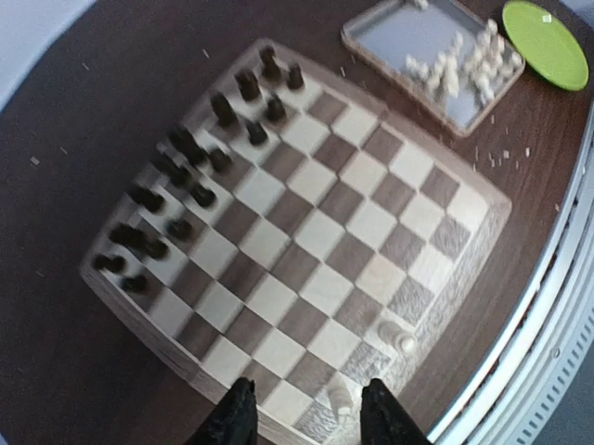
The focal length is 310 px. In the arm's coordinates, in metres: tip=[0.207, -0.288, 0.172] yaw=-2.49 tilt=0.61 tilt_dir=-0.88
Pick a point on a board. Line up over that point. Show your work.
Board: pixel (347, 227)
Spot straight below the gripper: (313, 335)
Error right in the image ~ 0.026 m
Error up in the image ~ 0.082 m
Image right, in the arm's axes = (cos(yaw), sin(yaw)) = (cos(-2.49), sin(-2.49)) = (-0.795, -0.606)
Image up, in the arm's axes = (-sin(yaw), cos(yaw)) = (0.606, -0.795)
Move = error right * image right + error up * image up = 0.026 * (-0.795, -0.606) + 0.082 * (0.606, -0.795) = (0.029, -0.081) m
Target = tip + move = (0.207, -0.288) + (0.029, -0.081) = (0.236, -0.369) m
Distance to move = sqrt(0.029**2 + (-0.081)**2) = 0.086 m
Lined up to begin with (within 0.02 m)? 0.086 >= 0.02, so no
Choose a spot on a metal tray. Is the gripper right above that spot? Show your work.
Metal tray: pixel (393, 30)
Spot straight below the gripper: (313, 335)
Error right in the image ~ 0.092 m
Error up in the image ~ 0.316 m
Image right, in the arm's axes = (cos(yaw), sin(yaw)) = (cos(-2.49), sin(-2.49)) = (-0.795, -0.606)
Image up, in the arm's axes = (-sin(yaw), cos(yaw)) = (0.606, -0.795)
Move = error right * image right + error up * image up = 0.092 * (-0.795, -0.606) + 0.316 * (0.606, -0.795) = (0.118, -0.307) m
Target = tip + move = (0.207, -0.288) + (0.118, -0.307) = (0.325, -0.595) m
Distance to move = sqrt(0.118**2 + (-0.307)**2) = 0.329 m
Lined up (within 0.02 m)? 0.329 >= 0.02, so no
